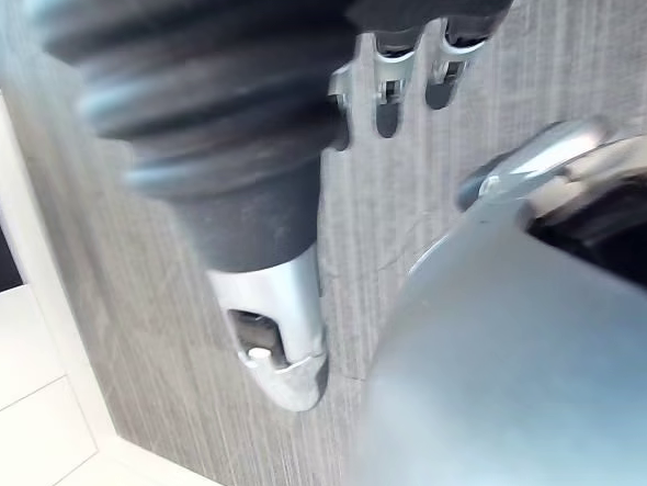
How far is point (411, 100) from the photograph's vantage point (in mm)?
574

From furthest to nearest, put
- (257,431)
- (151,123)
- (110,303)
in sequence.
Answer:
(110,303), (257,431), (151,123)

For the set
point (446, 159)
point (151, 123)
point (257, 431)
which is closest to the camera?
point (151, 123)

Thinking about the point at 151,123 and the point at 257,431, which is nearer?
the point at 151,123

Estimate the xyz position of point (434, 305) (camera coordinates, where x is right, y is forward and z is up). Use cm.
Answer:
(2.9, 8.7, -1.7)

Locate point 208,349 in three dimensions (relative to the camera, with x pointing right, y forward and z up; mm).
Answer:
(-309, 878, -289)

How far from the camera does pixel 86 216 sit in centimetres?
103.3

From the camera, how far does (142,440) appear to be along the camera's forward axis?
112.7 centimetres

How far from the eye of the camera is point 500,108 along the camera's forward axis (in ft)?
1.696

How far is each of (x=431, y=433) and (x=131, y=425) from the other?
143.4 centimetres

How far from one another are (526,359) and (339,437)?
795 mm

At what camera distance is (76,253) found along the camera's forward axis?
109.9cm

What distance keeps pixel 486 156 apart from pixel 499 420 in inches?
21.85

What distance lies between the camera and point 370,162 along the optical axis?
2.030 ft

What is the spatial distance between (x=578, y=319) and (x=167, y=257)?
0.949 metres

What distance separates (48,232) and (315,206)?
146.8cm

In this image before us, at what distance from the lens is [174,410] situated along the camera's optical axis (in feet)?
3.277

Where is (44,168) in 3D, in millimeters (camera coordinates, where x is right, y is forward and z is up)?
(-936, 1101, 250)

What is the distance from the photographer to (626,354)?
0.057 meters

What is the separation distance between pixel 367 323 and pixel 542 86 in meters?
0.493

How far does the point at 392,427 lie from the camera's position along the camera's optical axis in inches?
2.72

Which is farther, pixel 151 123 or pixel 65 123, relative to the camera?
pixel 65 123
